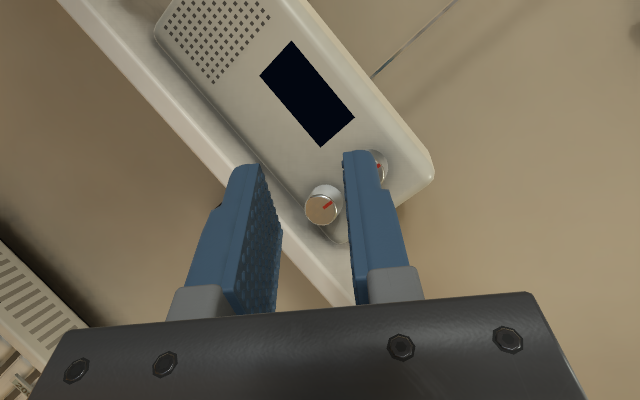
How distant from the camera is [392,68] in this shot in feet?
1.020

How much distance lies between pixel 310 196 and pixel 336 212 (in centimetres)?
1.9

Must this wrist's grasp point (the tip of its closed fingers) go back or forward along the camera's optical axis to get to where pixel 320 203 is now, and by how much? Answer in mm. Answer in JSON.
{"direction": "forward", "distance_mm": 84}

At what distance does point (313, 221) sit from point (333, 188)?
0.085 feet

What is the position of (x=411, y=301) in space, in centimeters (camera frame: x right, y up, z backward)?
(1.8, -2.0, -6.6)

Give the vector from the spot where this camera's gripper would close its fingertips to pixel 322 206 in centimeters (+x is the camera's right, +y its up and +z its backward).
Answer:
(0.6, -0.5, -8.4)

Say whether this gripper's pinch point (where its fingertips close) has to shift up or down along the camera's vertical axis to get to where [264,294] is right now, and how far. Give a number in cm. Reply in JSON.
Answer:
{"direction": "down", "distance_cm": 3.1}

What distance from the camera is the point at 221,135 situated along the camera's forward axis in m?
0.225

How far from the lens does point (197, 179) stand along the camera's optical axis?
0.399 m

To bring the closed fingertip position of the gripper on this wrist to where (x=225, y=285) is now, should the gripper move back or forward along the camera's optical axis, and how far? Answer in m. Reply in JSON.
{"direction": "back", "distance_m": 0.048}

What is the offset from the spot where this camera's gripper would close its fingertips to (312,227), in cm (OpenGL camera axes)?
(-0.1, -2.1, -11.3)

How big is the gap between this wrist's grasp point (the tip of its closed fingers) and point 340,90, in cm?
10.3

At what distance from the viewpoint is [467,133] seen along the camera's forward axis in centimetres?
31.4

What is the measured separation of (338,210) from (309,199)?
2.0 centimetres

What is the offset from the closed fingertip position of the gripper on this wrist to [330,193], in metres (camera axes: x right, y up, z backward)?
(0.011, 0.003, -0.087)

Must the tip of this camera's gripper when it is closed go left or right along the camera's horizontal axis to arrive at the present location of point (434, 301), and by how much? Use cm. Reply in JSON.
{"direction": "right", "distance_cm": 2.6}

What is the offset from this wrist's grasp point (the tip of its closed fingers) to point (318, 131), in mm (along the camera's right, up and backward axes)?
(3, 43, -89)

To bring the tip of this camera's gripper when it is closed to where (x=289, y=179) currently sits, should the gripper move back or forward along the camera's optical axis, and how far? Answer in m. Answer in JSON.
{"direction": "forward", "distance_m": 0.106}

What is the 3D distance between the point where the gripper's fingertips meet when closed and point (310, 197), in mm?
85

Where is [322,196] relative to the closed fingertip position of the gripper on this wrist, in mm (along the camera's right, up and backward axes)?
(6, 1, -82)
